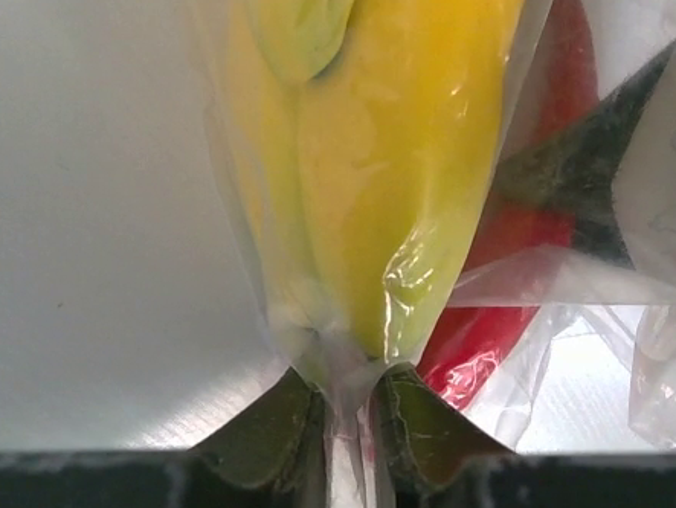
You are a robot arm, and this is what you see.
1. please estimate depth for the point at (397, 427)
8.6 cm or so.
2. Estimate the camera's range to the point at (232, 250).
Approximately 14.2 cm.
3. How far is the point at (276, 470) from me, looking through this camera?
I'd say 6.6 cm.
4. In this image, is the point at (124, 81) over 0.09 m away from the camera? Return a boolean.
True
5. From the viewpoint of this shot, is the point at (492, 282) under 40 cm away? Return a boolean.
True
